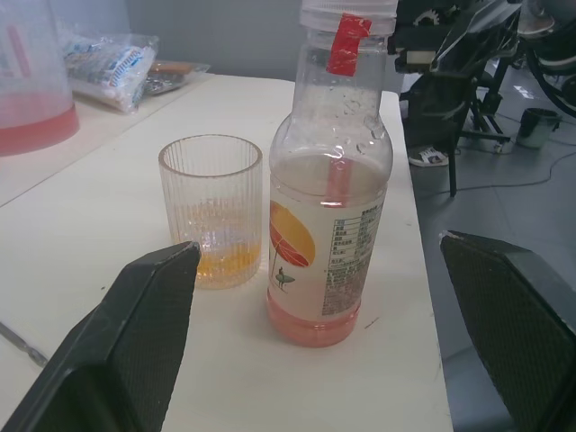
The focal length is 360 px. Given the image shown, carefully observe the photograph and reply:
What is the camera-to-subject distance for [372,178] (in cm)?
17.2

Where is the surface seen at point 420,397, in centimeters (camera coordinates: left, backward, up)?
(-7.6, -20.2, -10.6)

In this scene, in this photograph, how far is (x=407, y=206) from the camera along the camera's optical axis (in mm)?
371

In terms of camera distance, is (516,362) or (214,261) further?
(214,261)

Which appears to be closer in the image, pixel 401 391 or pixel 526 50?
pixel 401 391

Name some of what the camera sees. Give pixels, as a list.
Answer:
- ribbed glass (211,211)

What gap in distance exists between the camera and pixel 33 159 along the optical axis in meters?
0.42

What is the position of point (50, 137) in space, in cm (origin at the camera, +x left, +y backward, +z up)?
(29.5, -43.5, 9.5)

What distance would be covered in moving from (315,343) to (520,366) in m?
0.17

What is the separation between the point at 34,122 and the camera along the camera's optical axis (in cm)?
40.8

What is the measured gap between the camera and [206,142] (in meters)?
0.26

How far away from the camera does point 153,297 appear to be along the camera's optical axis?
0.228 feet

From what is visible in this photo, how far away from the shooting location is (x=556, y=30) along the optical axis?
0.959ft

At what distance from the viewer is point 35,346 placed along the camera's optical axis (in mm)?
214

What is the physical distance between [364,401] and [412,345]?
0.06m

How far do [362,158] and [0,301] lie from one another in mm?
259

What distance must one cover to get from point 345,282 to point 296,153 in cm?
7.8

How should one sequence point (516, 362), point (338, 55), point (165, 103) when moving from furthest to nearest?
point (165, 103), point (338, 55), point (516, 362)
